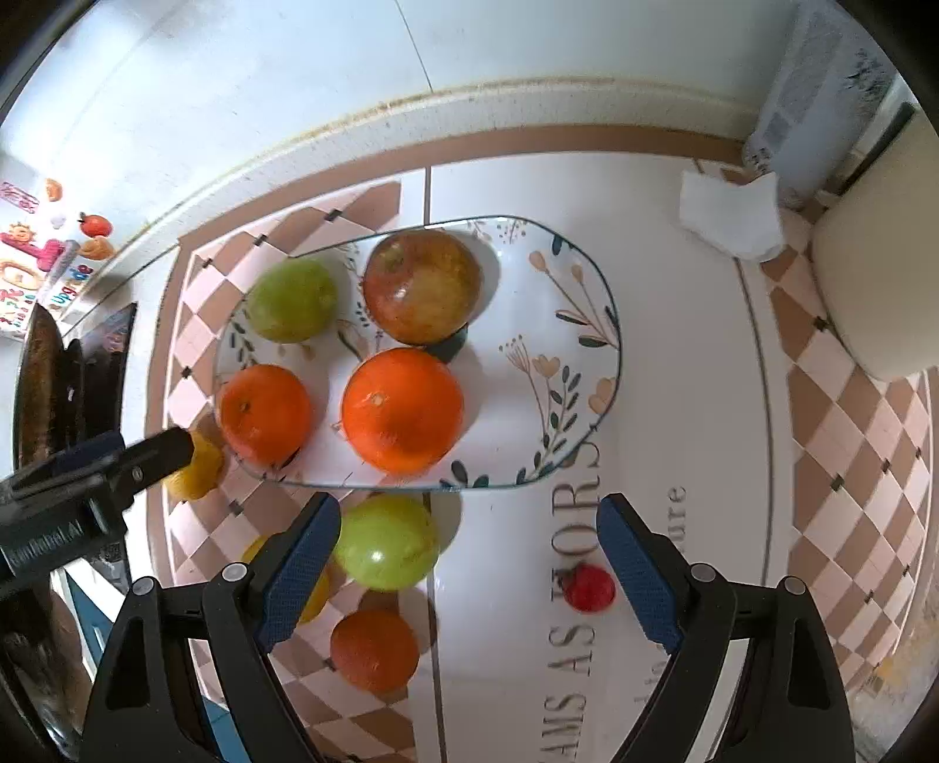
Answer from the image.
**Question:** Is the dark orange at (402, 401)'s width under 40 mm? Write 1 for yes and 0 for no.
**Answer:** 0

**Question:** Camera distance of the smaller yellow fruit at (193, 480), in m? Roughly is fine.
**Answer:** 0.21 m

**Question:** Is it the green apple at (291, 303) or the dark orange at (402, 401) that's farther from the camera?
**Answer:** the green apple

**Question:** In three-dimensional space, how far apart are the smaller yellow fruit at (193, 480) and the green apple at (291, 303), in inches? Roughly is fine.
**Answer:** 6 in

